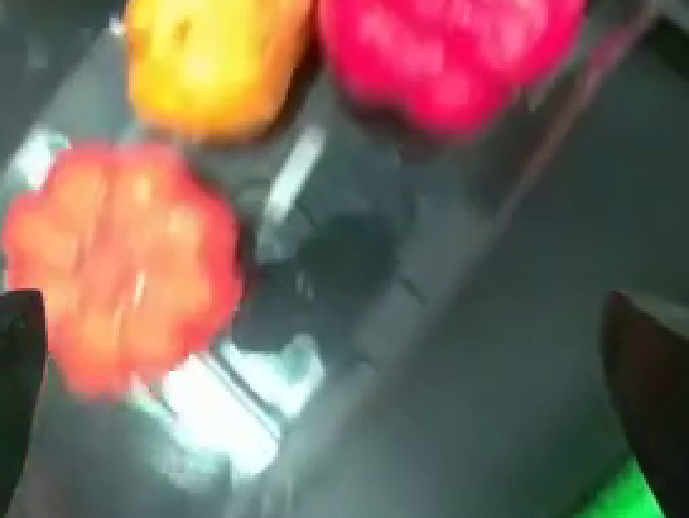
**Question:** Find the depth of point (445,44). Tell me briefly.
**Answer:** Approximately 23.4 centimetres.

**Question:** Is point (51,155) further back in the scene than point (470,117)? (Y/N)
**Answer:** Y

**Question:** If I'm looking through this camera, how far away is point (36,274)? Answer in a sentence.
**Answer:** It's 25.4 centimetres away.

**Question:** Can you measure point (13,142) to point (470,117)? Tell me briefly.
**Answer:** ~18.2 centimetres

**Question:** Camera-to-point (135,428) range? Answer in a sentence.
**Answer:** The depth is 31.2 centimetres.

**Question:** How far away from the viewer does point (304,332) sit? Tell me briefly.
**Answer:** About 31.1 centimetres from the camera.

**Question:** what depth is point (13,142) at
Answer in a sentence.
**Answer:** The camera is 31.4 centimetres from point (13,142).

